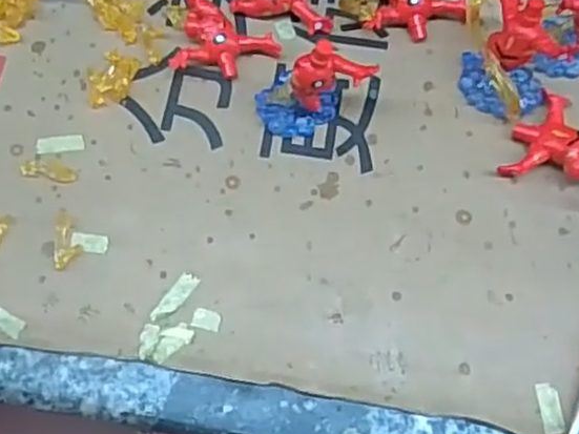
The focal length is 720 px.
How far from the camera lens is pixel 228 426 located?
28.8 cm

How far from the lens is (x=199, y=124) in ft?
1.061

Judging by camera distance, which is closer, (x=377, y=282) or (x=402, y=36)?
(x=377, y=282)

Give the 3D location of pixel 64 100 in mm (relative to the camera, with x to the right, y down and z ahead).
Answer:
(-105, -54, 326)

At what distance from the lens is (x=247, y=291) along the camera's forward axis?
298 millimetres

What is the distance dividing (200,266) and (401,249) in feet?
0.276

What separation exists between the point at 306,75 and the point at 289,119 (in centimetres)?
3.6

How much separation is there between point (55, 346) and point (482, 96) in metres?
0.214

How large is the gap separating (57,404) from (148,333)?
4.6 centimetres

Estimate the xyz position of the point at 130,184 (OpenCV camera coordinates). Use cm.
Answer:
(-7.0, -1.4, 31.2)

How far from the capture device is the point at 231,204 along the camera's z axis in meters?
0.310

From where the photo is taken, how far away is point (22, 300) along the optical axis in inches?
11.56

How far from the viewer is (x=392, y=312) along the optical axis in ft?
0.974

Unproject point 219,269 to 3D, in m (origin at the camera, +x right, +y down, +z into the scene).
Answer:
(-0.030, 0.022, 0.300)

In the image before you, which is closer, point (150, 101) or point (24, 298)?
point (24, 298)

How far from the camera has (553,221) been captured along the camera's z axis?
1.029ft

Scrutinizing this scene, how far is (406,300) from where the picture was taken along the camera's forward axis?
0.980 ft

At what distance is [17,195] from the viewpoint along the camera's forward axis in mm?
307

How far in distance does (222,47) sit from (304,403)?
0.522 feet

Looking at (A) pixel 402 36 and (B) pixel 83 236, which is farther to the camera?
(A) pixel 402 36

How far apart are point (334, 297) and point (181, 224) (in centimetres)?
7.1
